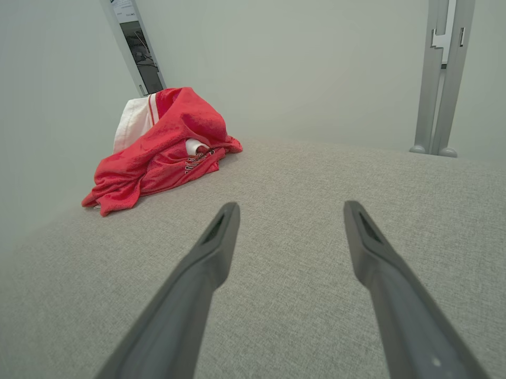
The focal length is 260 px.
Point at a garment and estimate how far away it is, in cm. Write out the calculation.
Location: (166, 154)
Edge pixels: (95, 170), (220, 116)
Apparent size = sqrt((220 - 95)^2 + (170 - 116)^2) = 136 px
Real size: about 20.7 cm
Distance = focal length * real size / apparent size = 260 * 20.7 / 136 = 39.6 cm
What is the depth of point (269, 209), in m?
0.307
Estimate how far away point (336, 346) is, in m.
0.173
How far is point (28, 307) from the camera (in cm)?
26.9
